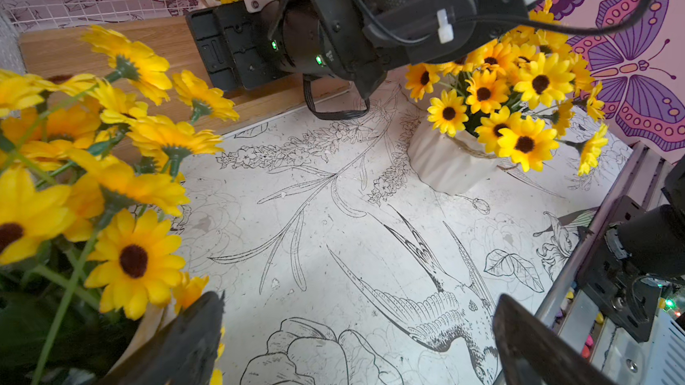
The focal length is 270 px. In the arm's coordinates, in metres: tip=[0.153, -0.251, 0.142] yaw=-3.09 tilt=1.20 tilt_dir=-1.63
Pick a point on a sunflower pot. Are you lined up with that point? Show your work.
Sunflower pot: at (452, 163)
Going straight down, the gripper lands at: (306, 358)
Gap right in the picture ≈ 0.125 m
Gap up in the picture ≈ 0.153 m
Picture right, in the arm's axes = (cos(yaw), sin(yaw)) = (cos(-3.09), sin(-3.09)) = (-0.999, -0.052)
Picture up, in the arm's axes = (-sin(yaw), cos(yaw)) = (0.052, -0.999)
Move = gap right × picture right + gap up × picture up = 0.125 × (-0.999, -0.052) + 0.153 × (0.052, -0.999) = (-0.117, -0.159) m
Goal = tip + move = (0.153, -0.251) + (-0.117, -0.159) = (0.036, -0.410) m
Length of the move = √((-0.117)² + (-0.159)²) = 0.197 m
Lined up (within 0.02 m)? 0.197 ≥ 0.02, so no
